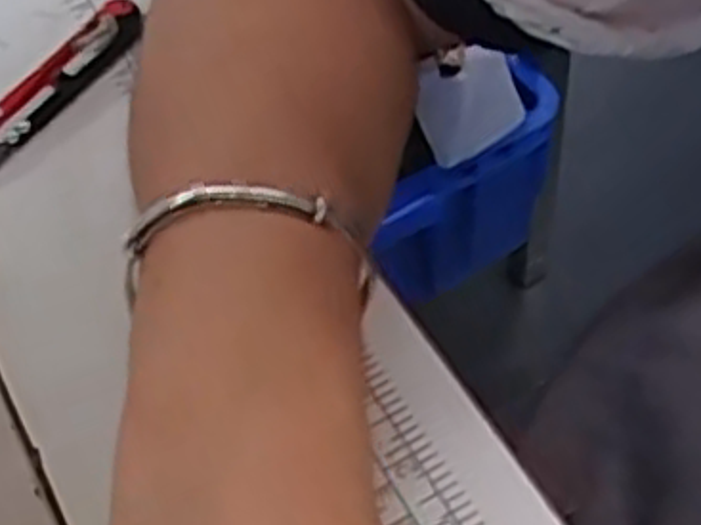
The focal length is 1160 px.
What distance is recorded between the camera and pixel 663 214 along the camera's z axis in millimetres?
1225

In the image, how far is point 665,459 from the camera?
470 millimetres

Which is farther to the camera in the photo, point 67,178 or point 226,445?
point 67,178

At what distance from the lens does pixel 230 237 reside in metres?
0.273

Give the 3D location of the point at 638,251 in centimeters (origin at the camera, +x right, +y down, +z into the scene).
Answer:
(30.1, -1.2, 122.3)

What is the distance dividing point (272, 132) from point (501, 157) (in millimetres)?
618

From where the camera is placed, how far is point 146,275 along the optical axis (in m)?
0.278

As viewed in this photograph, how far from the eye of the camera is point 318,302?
0.265 metres

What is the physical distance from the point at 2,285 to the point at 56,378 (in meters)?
0.040

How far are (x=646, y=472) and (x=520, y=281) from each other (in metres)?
0.705

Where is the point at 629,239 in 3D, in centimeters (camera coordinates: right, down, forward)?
(29.0, -2.4, 121.7)

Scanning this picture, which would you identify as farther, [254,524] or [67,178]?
[67,178]

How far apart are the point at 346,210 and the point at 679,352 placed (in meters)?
0.240

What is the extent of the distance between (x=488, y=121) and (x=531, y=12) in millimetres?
487

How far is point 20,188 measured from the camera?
0.380 meters

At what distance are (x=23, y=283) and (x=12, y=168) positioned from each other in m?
0.039

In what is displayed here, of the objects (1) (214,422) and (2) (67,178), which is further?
(2) (67,178)

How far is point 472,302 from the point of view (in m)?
1.140

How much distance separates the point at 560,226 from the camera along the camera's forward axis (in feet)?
3.843

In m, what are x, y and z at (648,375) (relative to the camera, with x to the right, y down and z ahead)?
(0.128, 0.048, 0.505)

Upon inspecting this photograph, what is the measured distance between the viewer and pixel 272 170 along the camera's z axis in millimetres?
311
